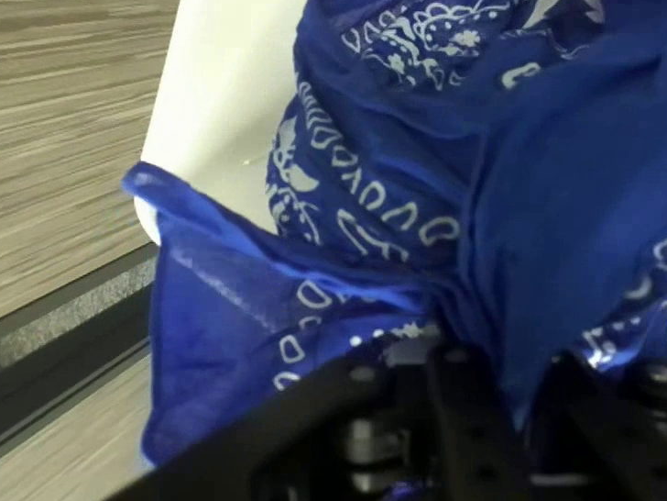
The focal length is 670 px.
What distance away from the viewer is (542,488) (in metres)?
0.094

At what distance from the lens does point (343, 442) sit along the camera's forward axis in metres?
0.118

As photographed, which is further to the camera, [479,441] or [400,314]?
[400,314]

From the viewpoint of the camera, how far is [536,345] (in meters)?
0.114

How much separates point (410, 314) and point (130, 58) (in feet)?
1.876

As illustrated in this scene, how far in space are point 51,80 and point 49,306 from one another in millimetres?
302

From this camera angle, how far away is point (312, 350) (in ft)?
0.460

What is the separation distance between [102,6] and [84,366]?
751 millimetres

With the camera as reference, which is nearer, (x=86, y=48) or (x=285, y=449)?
(x=285, y=449)

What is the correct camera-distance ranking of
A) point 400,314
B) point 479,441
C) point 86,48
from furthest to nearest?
point 86,48 → point 400,314 → point 479,441

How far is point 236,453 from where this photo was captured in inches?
3.92

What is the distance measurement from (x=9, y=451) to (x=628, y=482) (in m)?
1.099

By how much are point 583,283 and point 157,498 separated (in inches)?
2.90

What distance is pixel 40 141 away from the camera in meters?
0.598

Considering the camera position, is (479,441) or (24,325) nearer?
(479,441)

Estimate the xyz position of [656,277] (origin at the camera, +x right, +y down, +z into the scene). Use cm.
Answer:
(5.3, 0.4, 11.0)

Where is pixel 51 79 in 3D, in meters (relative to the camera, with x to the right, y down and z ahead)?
(-0.235, -0.143, 0.561)

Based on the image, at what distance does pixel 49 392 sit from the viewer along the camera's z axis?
108.7 cm

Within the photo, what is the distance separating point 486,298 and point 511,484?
4.2 centimetres

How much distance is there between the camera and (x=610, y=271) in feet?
0.363

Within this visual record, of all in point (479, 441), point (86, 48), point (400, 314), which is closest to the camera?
point (479, 441)

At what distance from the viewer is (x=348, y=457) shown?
121mm

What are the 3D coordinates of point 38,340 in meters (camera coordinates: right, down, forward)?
(-0.501, 0.153, 1.154)
